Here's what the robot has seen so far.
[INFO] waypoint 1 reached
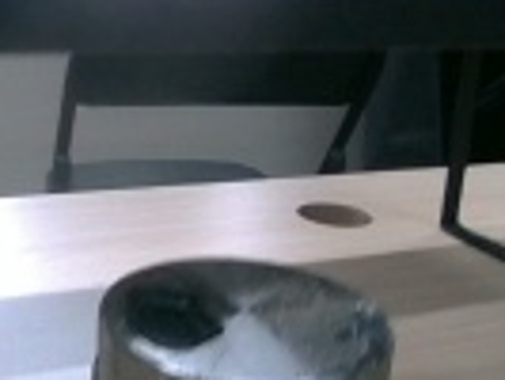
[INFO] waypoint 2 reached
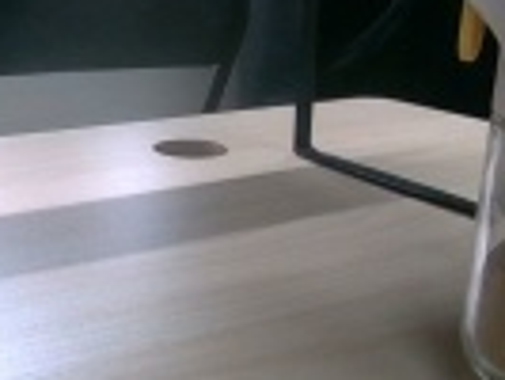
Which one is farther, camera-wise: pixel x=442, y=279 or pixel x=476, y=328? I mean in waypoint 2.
pixel x=442, y=279
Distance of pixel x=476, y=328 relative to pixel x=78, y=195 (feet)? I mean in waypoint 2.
1.0 ft
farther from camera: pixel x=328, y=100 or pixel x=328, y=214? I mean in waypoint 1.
pixel x=328, y=100
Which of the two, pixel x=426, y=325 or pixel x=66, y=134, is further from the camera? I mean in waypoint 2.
pixel x=66, y=134
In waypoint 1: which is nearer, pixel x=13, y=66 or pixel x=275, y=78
pixel x=275, y=78
